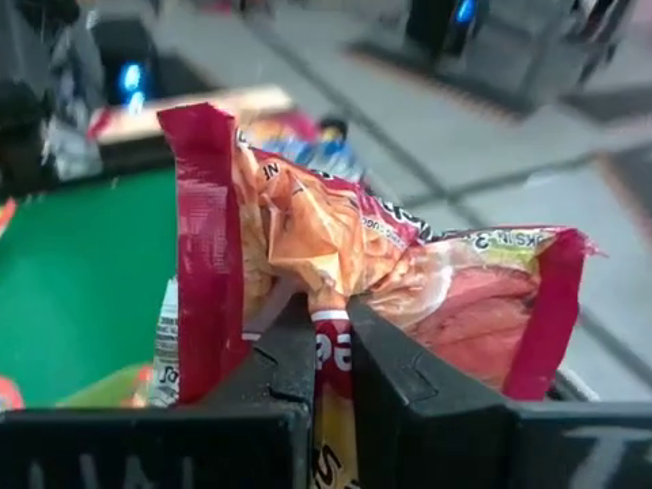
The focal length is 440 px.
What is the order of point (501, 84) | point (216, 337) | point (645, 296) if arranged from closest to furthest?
point (216, 337), point (645, 296), point (501, 84)

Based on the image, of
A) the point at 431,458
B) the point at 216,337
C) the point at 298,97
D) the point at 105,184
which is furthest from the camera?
the point at 298,97

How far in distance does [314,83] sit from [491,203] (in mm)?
1381

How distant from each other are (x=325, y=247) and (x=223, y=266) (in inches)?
0.96

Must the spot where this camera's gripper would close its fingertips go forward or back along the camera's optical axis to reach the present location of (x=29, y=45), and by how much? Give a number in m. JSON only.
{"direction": "forward", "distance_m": 0.036}

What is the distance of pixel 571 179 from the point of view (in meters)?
2.286

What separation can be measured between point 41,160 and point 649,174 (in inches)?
110.93

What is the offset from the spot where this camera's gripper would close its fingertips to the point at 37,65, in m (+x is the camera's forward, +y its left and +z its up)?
(0.037, 0.104, 0.081)

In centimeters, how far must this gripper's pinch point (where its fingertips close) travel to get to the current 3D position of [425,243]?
3.0

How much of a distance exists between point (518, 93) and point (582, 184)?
1.025 m

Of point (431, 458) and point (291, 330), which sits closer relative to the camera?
point (431, 458)

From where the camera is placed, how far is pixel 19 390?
1.070 feet

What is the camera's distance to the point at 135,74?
172.5cm

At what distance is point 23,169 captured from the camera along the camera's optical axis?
46.8 centimetres

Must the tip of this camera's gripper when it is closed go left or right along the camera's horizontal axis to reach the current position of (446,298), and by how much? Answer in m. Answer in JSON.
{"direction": "right", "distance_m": 0.027}

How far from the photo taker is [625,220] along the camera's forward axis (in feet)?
6.848

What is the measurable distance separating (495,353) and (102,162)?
0.532m

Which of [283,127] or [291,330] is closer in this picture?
[291,330]

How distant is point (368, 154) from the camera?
2242mm

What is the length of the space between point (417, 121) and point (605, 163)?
1.006 m

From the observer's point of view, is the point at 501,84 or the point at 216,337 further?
the point at 501,84

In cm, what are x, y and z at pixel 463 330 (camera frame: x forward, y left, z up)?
(11.4, -3.4, -2.2)

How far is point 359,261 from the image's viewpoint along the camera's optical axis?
103mm

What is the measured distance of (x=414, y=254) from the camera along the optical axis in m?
0.114

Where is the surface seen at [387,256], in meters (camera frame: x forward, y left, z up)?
(0.109, -0.015, -0.003)

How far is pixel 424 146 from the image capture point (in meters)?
2.361

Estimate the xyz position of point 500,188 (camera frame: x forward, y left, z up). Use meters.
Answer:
(2.156, -0.824, 0.269)
